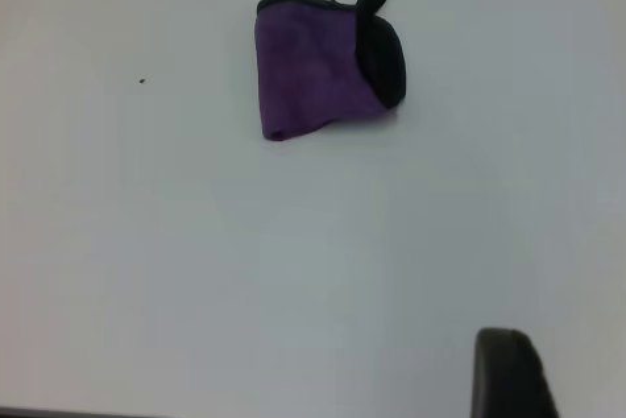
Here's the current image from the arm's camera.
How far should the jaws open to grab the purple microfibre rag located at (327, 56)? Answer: 0.104 metres.
